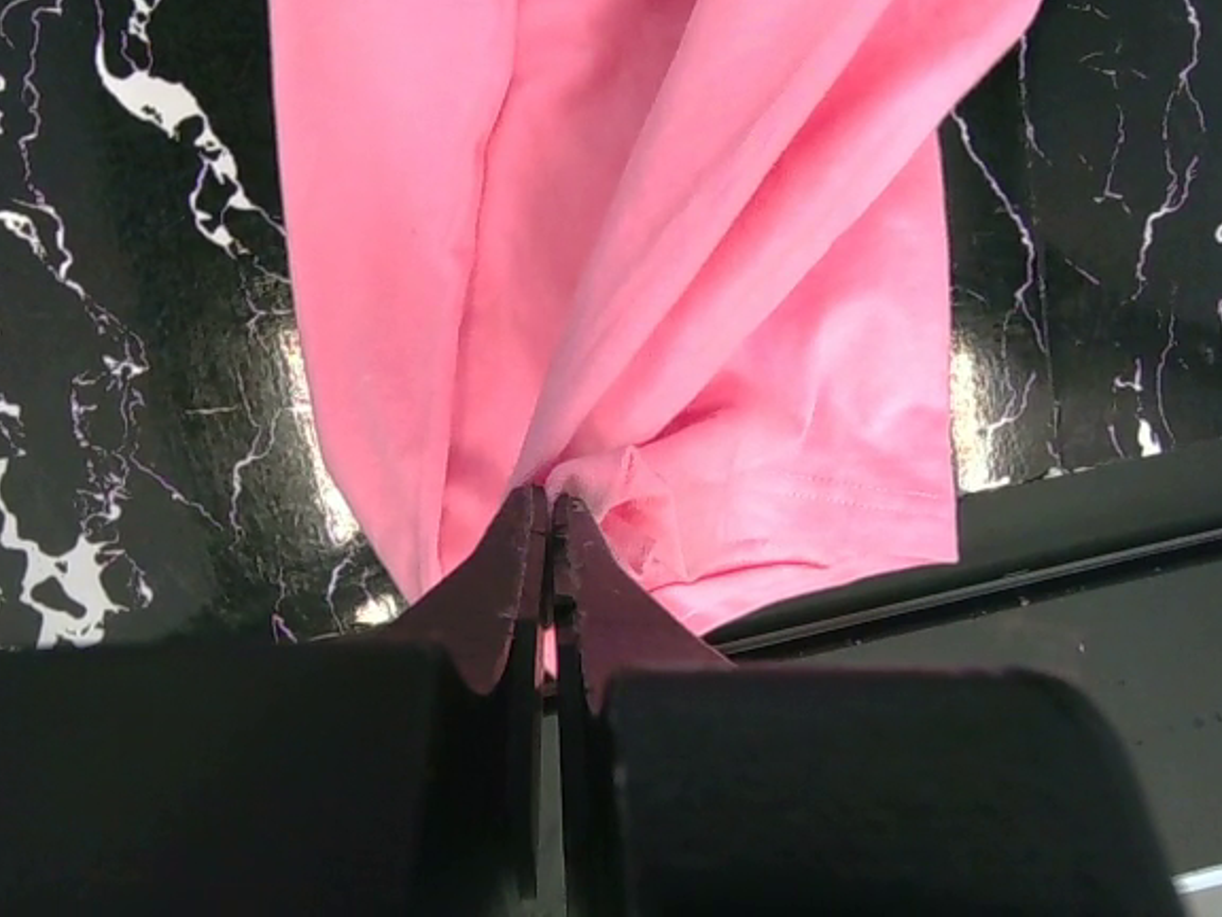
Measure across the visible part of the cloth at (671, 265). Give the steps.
Physical size ~ 20.1 cm
Endpoints: (291, 265), (945, 265)
Size in pixels = 945 - 291 = 654 px
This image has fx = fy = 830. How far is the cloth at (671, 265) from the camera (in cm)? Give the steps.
Distance = focal length * physical size / size in pixels = 830 * 20.1 / 654 = 25.5 cm
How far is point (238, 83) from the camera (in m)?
0.246
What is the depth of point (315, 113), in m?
0.237
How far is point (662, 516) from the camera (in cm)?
24.5
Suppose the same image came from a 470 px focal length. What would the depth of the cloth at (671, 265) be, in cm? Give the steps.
Distance = focal length * physical size / size in pixels = 470 * 20.1 / 654 = 14.4 cm
